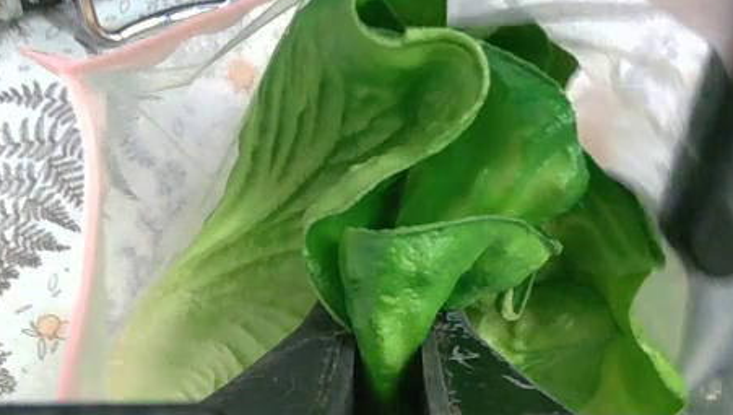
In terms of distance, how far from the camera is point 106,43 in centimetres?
41.5

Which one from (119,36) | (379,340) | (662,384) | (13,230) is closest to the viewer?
(379,340)

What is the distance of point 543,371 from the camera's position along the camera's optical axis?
14.1 centimetres

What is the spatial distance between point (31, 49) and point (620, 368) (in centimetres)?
37.4

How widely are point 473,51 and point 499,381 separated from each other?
53 millimetres

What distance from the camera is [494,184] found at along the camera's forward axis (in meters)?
0.12

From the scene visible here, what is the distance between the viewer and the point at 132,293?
35.3 cm

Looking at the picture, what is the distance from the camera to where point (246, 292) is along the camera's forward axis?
14.4cm

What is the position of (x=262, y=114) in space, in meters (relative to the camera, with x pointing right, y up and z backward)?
(-0.020, 0.018, -0.138)

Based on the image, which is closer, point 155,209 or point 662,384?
point 662,384

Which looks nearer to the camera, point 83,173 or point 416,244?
point 416,244

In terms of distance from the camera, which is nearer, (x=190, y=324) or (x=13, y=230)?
(x=190, y=324)

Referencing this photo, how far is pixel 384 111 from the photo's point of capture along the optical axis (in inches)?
4.91

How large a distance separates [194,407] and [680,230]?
0.304ft

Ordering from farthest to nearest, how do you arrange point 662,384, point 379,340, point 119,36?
point 119,36 > point 662,384 > point 379,340

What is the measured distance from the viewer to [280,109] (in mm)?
134

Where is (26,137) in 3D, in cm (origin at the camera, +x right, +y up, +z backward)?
(-18.0, 3.7, -37.8)

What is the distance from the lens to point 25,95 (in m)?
0.39

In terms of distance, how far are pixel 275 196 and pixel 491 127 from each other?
46mm

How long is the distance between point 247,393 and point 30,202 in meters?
0.32

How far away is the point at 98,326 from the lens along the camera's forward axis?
1.127 ft

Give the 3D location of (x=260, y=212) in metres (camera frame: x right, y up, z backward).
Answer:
(-0.021, -0.001, -0.140)

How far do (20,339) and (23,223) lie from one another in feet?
0.20
